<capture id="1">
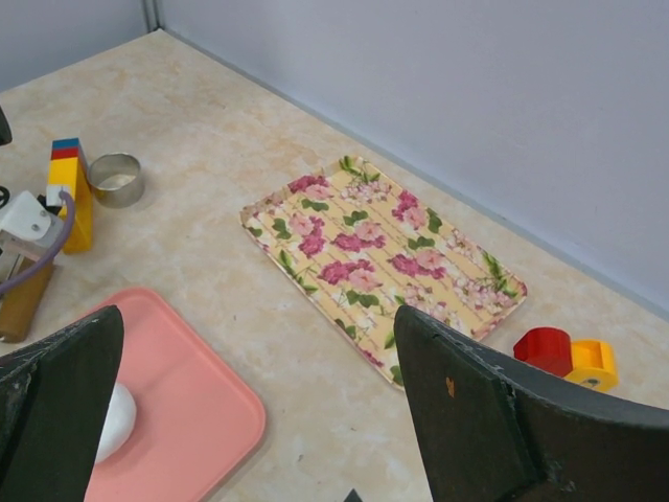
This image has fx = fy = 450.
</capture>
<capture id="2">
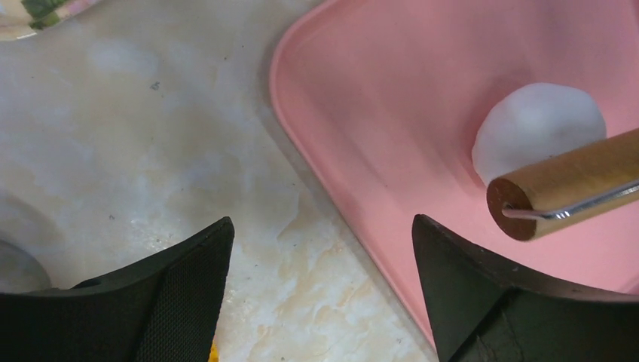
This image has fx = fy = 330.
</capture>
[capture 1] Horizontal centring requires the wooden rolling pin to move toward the right.
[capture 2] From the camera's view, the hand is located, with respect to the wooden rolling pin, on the left.
